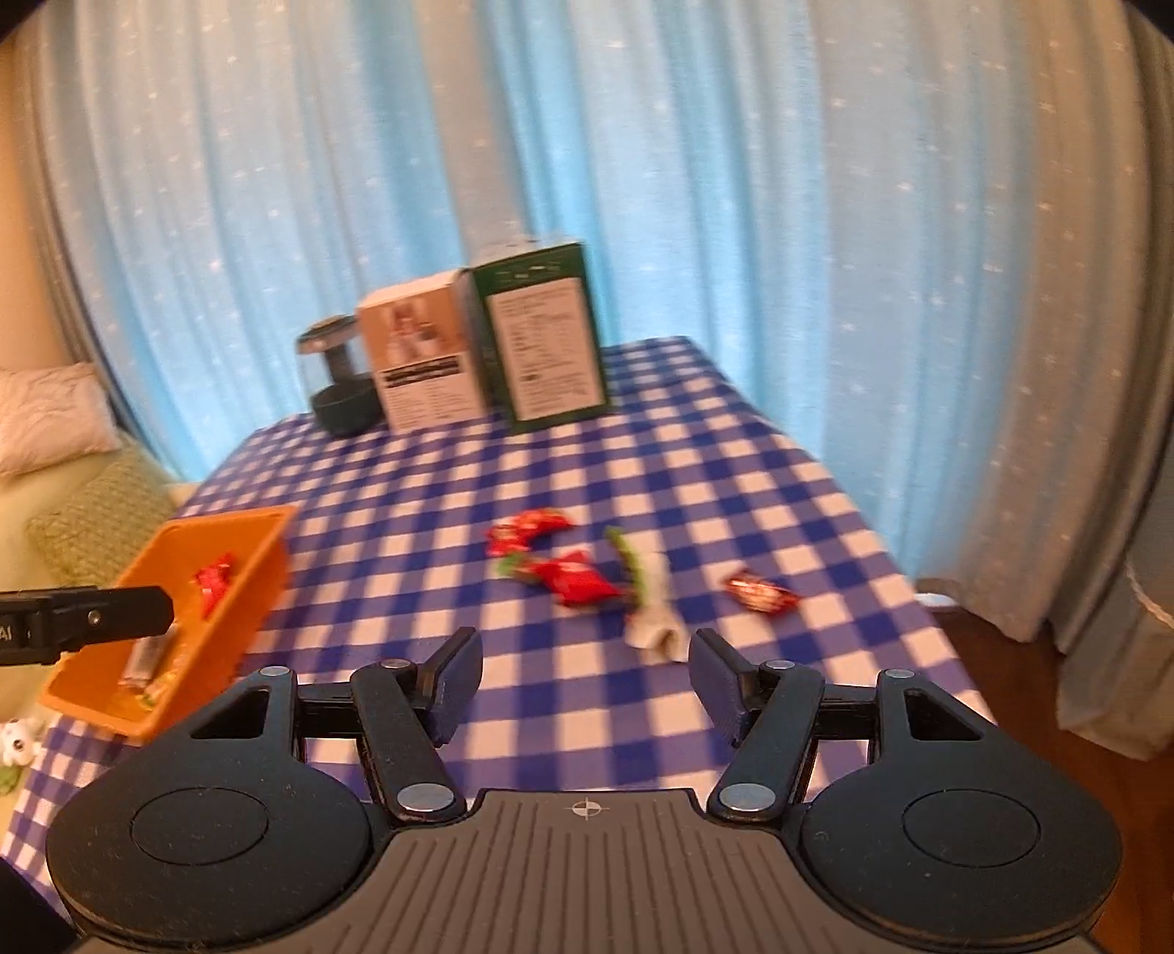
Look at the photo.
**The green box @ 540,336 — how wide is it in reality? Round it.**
5 inches.

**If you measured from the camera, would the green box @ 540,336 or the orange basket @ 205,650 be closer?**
The orange basket.

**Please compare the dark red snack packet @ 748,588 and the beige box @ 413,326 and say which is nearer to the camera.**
The dark red snack packet.

